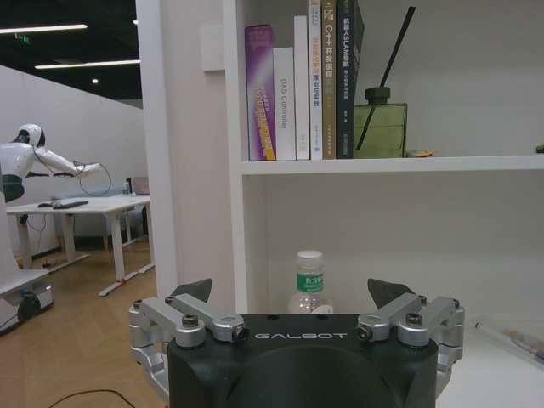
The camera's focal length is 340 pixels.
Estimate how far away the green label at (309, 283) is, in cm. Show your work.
Actual size ~ 3.8 cm
Edge pixels: (297, 283), (322, 283)
Size in pixels = 322 - 297 = 25 px
Depth = focal length * actual size / size in pixels = 340 * 3.8 / 25 = 51.7 cm
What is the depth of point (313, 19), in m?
0.48
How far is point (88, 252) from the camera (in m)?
4.10
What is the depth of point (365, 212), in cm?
69.7
